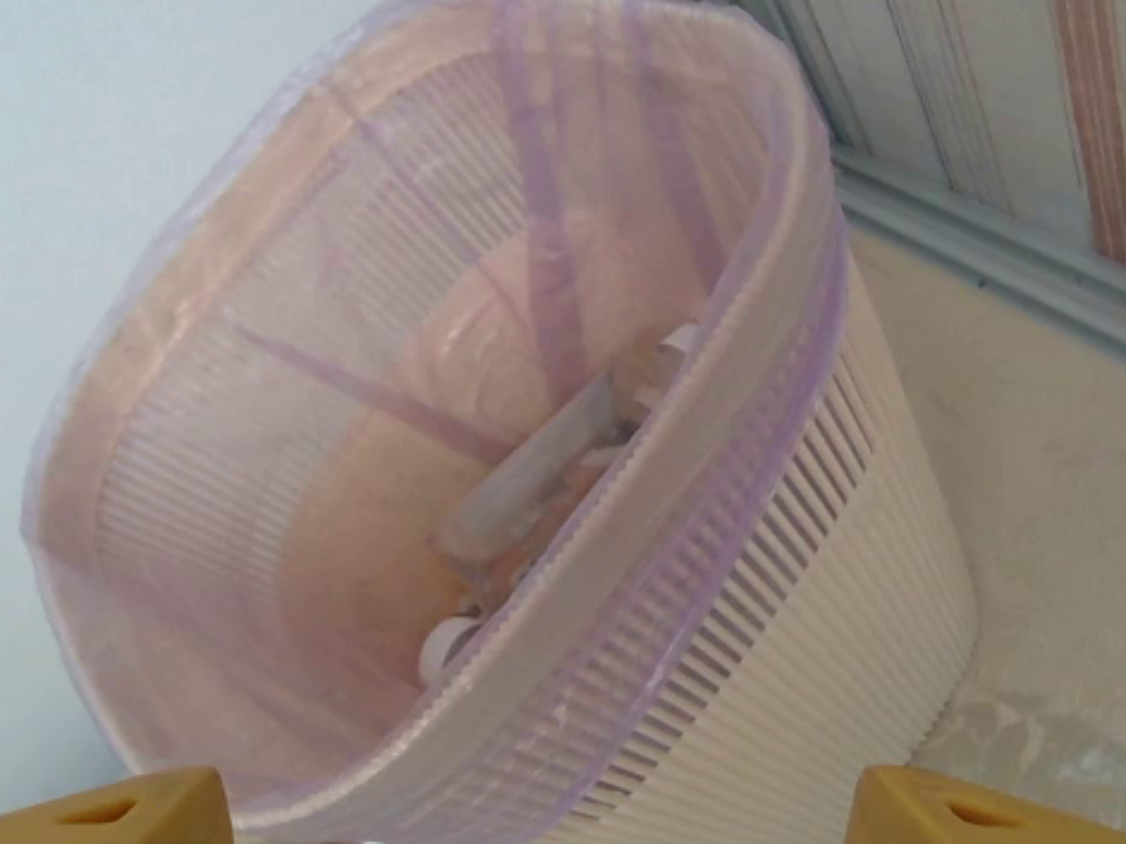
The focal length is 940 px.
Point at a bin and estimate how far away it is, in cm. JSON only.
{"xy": [778, 261], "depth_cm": 19.4}
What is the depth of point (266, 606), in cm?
38.4
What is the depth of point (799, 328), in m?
0.212
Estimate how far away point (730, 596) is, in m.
0.251
